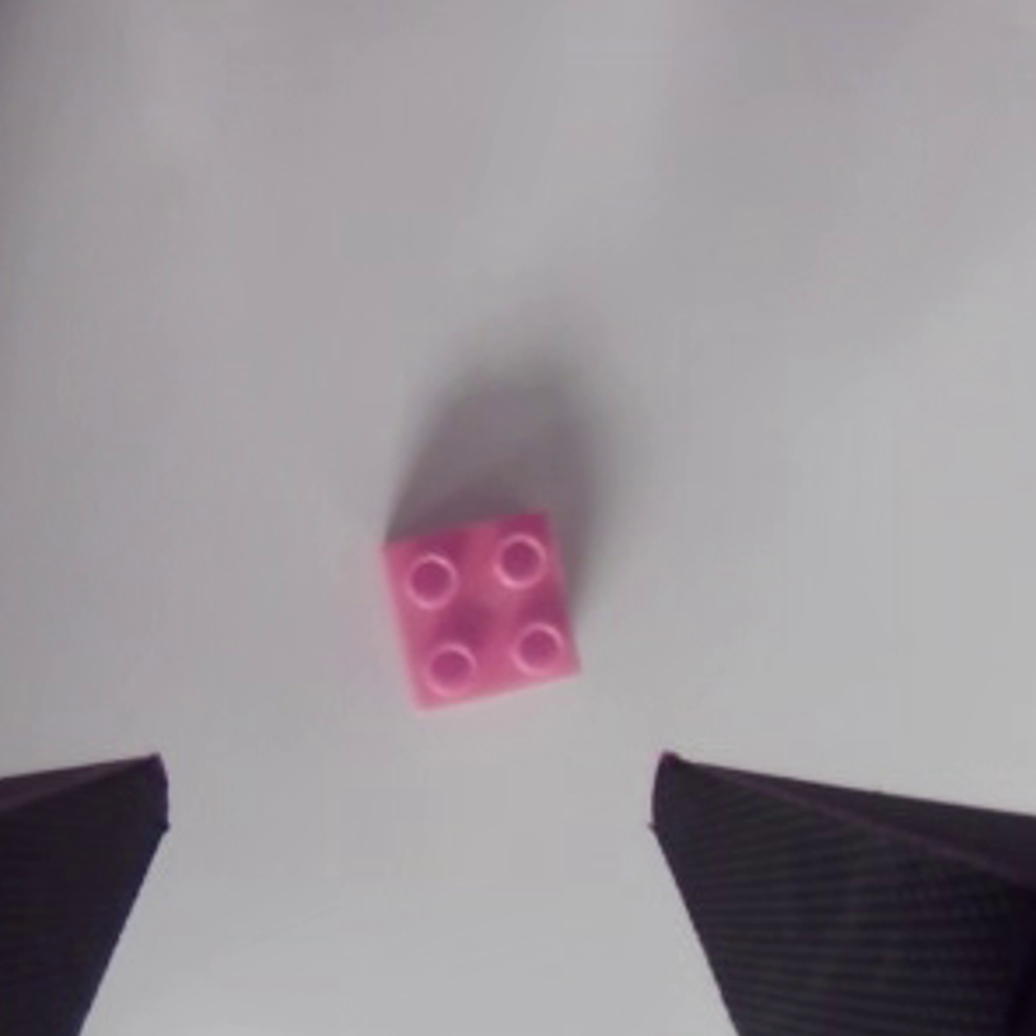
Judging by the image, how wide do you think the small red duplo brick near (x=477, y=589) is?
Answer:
3 cm
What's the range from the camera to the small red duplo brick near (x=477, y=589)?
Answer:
14 cm
